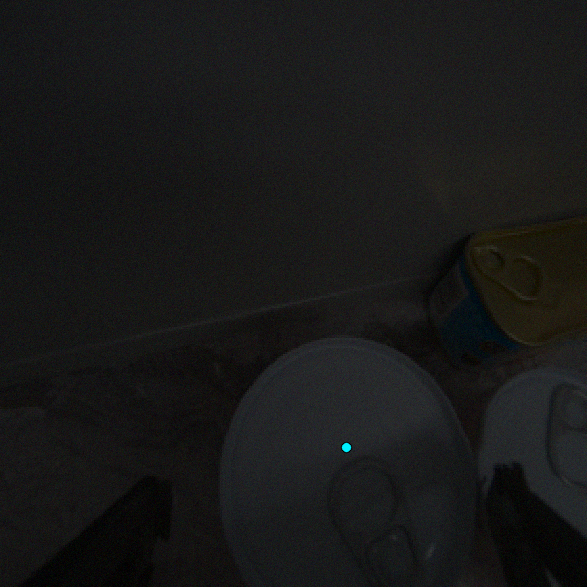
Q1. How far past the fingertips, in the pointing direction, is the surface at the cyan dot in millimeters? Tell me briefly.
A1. Close to 10mm.

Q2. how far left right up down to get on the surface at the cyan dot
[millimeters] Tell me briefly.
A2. Jog 8mm right and 6mm up.

